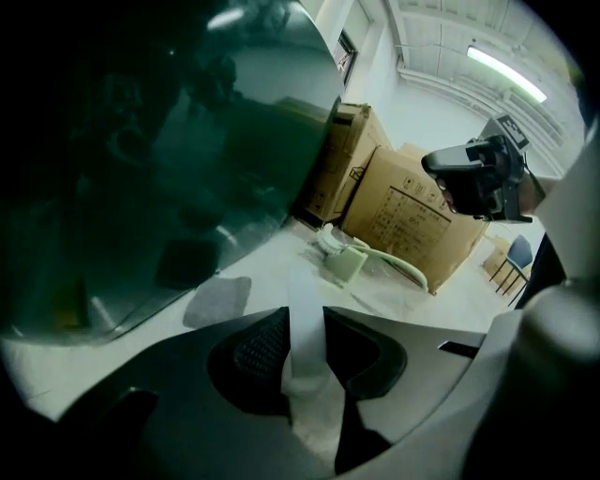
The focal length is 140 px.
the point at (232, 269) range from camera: 13.9 inches
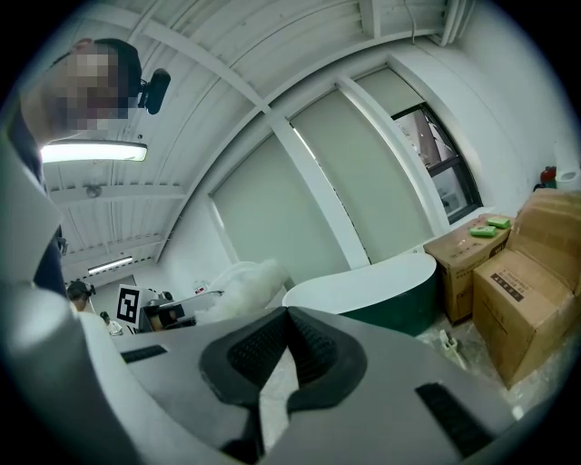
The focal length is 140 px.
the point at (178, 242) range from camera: 101.4 inches
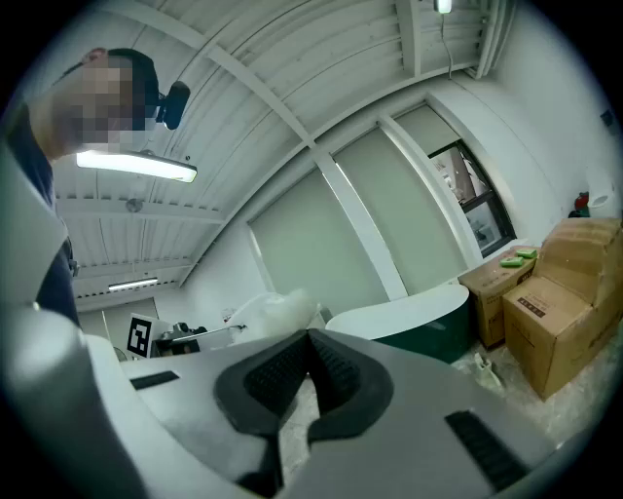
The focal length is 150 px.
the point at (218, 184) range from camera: 67.7 inches
